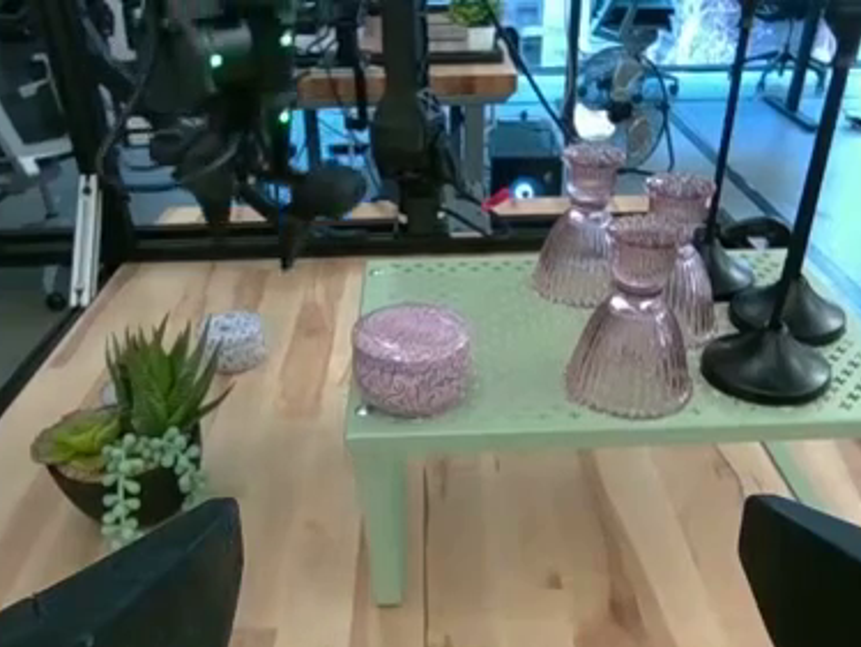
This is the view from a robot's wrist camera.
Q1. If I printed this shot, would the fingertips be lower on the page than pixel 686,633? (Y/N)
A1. N.

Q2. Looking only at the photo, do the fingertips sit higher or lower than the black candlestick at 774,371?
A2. The fingertips are lower in the photo.

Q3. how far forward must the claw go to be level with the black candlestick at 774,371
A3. Still 28.5 centimeters.

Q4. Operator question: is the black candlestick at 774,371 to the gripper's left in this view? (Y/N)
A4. N

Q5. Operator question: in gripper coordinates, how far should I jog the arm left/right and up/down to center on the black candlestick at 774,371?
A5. Shift 16.8 centimeters to the right and 6.3 centimeters down.

